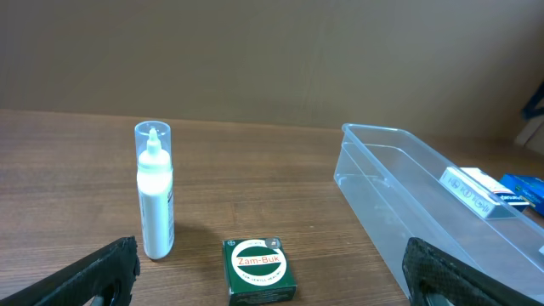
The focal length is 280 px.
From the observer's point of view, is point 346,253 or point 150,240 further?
point 346,253

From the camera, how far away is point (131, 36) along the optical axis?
1.596 ft

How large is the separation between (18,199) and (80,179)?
0.214 feet

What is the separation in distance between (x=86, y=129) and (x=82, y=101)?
74 millimetres

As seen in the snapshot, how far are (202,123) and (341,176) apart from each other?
0.310 meters

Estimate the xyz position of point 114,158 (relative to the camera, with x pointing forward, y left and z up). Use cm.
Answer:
(42.7, 24.8, -0.7)

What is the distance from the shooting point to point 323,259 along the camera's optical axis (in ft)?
1.073

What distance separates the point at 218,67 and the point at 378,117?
0.421 metres

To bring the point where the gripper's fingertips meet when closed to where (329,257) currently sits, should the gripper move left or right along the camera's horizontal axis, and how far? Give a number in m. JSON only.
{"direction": "right", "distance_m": 0.069}

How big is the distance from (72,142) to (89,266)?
46.6 cm

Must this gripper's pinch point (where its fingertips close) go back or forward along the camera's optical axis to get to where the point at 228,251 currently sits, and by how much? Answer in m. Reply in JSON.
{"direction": "forward", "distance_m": 0.187}

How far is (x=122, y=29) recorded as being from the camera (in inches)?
18.78

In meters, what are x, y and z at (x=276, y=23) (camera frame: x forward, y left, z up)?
(0.532, -0.007, 0.253)

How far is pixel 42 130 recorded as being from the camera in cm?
45.9

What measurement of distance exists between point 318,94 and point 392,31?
206 millimetres

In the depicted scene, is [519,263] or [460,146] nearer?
[519,263]

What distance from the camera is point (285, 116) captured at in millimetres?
644

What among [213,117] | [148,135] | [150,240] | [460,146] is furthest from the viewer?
[460,146]

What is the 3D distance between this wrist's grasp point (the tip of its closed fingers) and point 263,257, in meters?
0.202

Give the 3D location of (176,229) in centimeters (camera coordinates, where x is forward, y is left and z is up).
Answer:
(32.8, 11.5, -8.9)

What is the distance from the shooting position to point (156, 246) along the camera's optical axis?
0.906ft

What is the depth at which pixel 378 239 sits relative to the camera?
356 millimetres

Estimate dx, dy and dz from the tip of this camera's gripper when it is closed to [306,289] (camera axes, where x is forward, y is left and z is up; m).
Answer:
(0.193, -0.036, -0.108)

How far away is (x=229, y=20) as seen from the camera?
51.1 centimetres

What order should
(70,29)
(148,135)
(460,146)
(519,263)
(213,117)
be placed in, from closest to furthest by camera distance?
(148,135) < (519,263) < (70,29) < (213,117) < (460,146)

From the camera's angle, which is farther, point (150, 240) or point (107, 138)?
point (107, 138)

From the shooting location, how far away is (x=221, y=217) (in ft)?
1.175
